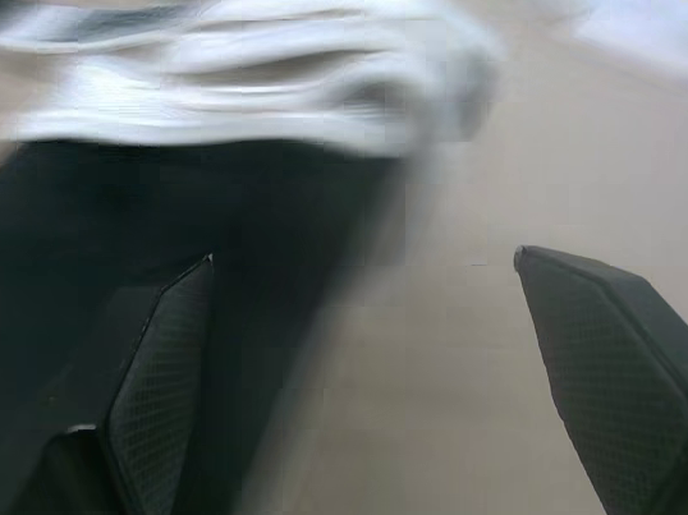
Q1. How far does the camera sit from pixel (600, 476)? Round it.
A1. Pixel (600, 476) lies at roughly 8 cm from the camera.

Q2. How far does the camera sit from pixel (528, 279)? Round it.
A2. Pixel (528, 279) lies at roughly 10 cm from the camera.

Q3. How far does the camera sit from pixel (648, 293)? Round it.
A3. Pixel (648, 293) lies at roughly 7 cm from the camera.

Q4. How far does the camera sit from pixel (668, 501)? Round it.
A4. Pixel (668, 501) lies at roughly 6 cm from the camera.

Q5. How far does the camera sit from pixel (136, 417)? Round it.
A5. Pixel (136, 417) lies at roughly 6 cm from the camera.

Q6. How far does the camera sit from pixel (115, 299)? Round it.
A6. Pixel (115, 299) lies at roughly 7 cm from the camera.

